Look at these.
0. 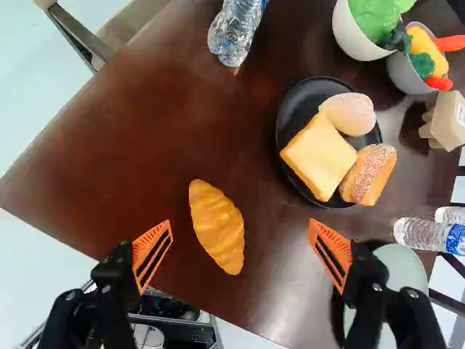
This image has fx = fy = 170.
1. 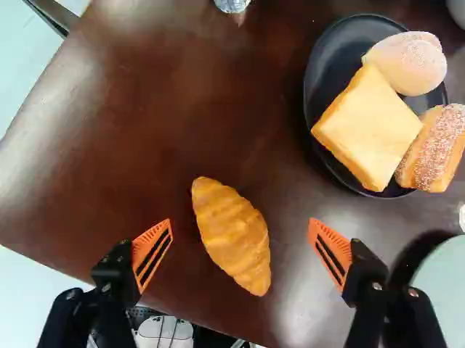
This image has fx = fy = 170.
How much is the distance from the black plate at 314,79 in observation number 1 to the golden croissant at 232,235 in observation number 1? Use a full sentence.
The distance separating the black plate at 314,79 in observation number 1 and the golden croissant at 232,235 in observation number 1 is roughly 21.2 cm.

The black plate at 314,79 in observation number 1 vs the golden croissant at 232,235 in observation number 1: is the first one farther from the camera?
yep

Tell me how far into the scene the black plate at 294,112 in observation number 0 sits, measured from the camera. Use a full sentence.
The range from the camera to the black plate at 294,112 in observation number 0 is 31.5 cm.

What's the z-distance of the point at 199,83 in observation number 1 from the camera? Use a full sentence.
The range from the camera to the point at 199,83 in observation number 1 is 19.7 cm.

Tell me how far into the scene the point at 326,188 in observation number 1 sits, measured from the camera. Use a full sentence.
From the lens, the point at 326,188 in observation number 1 is about 23.1 cm away.

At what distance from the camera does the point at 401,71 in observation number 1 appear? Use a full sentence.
The point at 401,71 in observation number 1 is at a depth of 20.8 cm.

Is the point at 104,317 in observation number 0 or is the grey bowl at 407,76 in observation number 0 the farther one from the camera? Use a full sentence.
Of the point at 104,317 in observation number 0 and the grey bowl at 407,76 in observation number 0, the one farther from the camera is the grey bowl at 407,76 in observation number 0.

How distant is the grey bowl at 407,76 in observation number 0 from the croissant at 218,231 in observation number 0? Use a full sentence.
The grey bowl at 407,76 in observation number 0 lies at a distance from the croissant at 218,231 in observation number 0 of about 51.3 cm.

